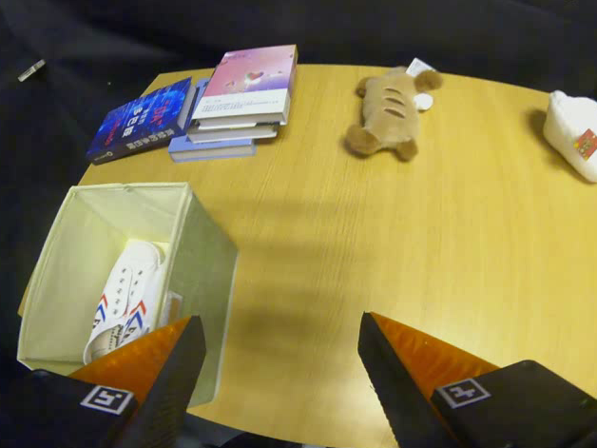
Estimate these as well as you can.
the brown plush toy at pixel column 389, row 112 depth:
48cm
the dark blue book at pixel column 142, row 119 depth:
57cm
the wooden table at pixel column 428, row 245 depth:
42cm
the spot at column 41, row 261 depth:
28cm
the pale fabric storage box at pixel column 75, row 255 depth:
35cm
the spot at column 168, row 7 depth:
60cm
